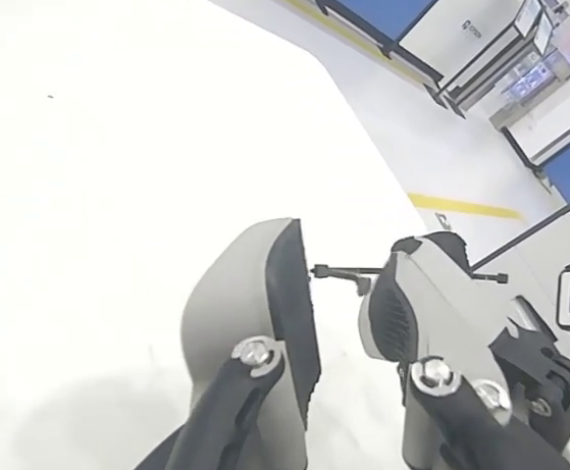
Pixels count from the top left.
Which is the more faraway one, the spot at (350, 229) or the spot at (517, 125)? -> spot at (517, 125)
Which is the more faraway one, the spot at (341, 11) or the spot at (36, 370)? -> spot at (341, 11)
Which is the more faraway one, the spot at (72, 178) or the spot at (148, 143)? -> spot at (148, 143)
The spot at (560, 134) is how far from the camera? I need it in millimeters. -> 3462
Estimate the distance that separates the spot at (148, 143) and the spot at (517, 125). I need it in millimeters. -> 4022
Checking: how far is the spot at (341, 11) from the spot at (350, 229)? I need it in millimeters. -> 2755
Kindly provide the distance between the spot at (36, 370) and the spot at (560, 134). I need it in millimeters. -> 4089
